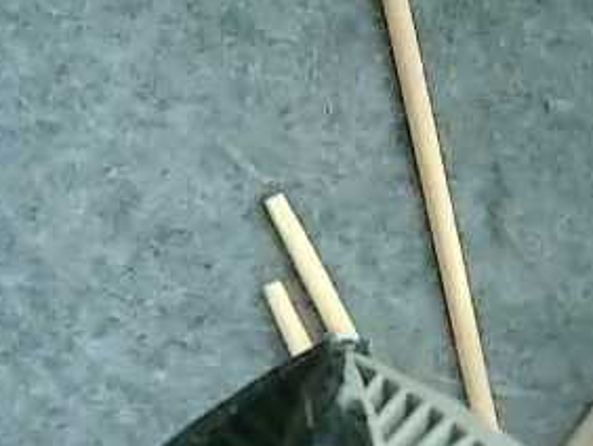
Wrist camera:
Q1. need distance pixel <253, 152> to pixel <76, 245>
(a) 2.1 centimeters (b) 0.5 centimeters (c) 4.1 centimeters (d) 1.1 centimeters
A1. c

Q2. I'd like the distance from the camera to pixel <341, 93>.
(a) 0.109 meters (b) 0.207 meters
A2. b

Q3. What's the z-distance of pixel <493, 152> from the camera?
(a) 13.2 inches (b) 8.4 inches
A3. b

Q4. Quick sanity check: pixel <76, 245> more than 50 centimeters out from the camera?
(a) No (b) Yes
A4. a

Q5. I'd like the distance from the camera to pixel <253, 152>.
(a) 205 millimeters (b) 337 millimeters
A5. a

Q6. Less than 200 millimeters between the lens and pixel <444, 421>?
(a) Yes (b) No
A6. a

